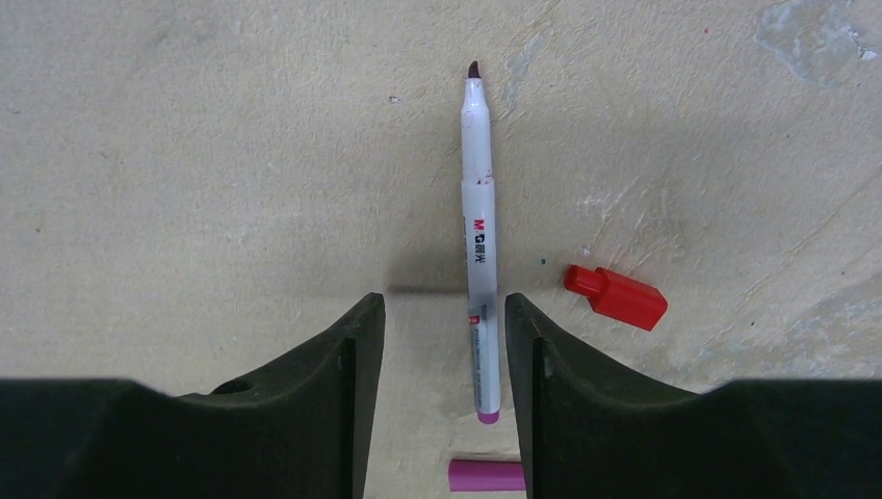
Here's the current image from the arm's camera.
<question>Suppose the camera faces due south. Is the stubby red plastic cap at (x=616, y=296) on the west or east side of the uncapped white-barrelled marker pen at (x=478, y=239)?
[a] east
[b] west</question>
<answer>[b]</answer>
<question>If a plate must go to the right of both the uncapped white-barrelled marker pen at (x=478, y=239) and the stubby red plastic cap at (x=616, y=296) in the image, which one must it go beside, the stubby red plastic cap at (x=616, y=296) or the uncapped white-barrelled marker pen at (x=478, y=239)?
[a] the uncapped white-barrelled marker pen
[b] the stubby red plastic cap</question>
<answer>[b]</answer>
